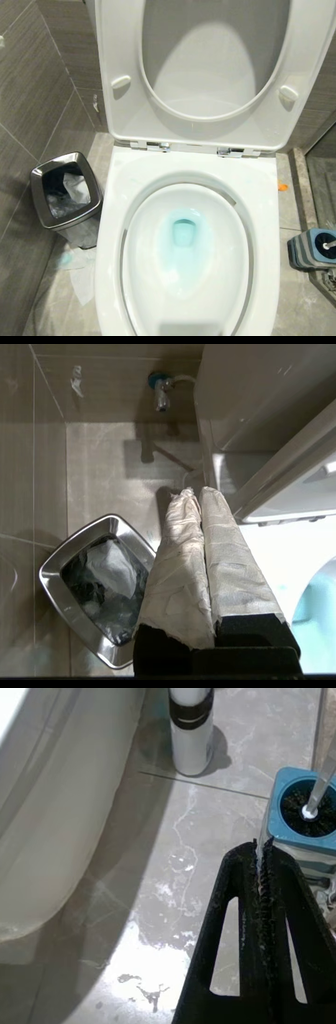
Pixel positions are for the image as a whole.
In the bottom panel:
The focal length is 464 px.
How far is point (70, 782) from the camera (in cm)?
60.3
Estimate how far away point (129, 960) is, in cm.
67.2
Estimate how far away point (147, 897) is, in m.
0.700
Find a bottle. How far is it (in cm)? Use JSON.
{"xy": [191, 702], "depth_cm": 58.8}
